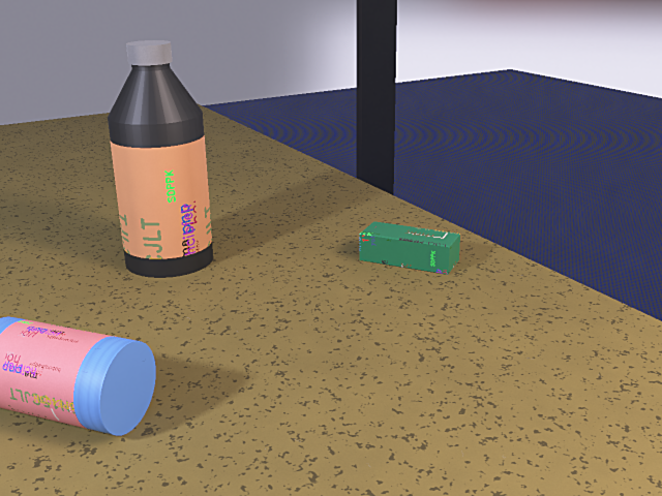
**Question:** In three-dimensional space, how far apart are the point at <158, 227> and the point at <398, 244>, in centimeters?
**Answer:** 17.3

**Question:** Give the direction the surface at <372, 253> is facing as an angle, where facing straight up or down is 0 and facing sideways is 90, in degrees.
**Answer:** 90

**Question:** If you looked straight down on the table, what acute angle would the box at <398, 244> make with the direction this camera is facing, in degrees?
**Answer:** 65

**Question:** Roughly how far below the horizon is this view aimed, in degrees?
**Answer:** 22

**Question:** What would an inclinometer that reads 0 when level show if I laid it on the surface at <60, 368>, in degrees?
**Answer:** 47

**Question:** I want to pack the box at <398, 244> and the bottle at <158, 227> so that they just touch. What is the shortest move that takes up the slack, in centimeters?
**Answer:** 11.2

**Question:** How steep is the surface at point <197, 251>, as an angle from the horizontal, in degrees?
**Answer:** 89

